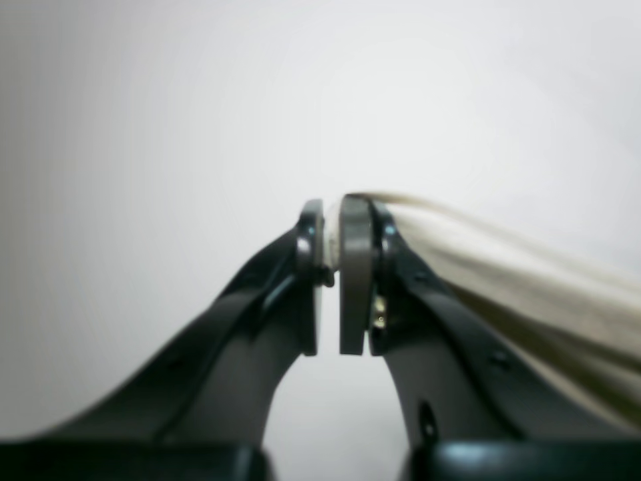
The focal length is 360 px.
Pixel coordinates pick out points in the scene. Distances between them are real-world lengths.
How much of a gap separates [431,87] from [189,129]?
0.922 feet

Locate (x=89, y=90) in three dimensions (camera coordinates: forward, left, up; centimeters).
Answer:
(42.8, 26.3, 17.1)

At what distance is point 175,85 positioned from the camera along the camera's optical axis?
42.4cm

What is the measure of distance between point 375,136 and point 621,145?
289mm

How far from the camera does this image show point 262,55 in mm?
421

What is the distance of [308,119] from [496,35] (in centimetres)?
23.9

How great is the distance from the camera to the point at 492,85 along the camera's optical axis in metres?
0.41

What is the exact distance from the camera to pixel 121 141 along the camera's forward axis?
42.6 centimetres

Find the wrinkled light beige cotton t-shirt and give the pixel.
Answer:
(574, 313)

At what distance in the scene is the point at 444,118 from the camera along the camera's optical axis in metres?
0.41

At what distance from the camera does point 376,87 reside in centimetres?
41.6

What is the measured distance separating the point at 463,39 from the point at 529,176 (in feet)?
0.58

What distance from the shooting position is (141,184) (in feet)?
1.39

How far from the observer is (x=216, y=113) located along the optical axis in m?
0.42

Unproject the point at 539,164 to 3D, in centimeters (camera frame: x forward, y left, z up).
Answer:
(40.5, -25.4, 8.9)
